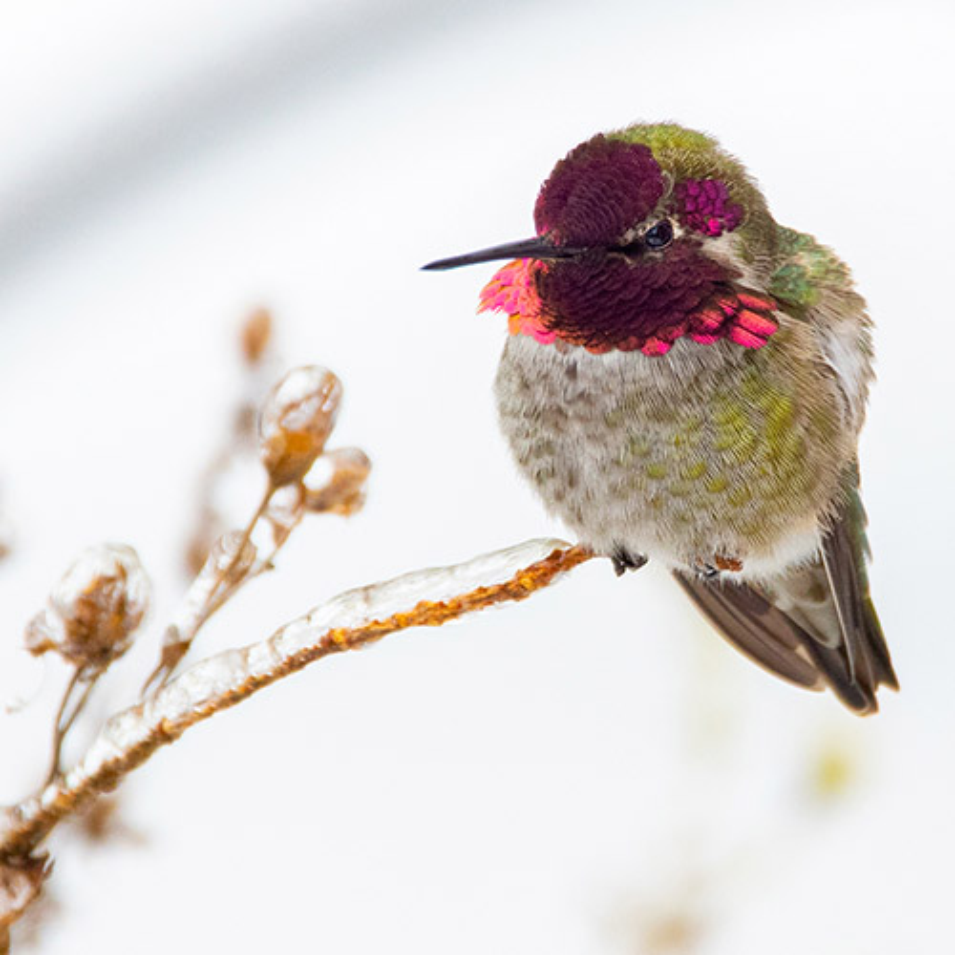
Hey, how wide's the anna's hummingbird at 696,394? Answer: 1.8 inches
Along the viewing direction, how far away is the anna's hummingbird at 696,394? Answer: 8.9 inches
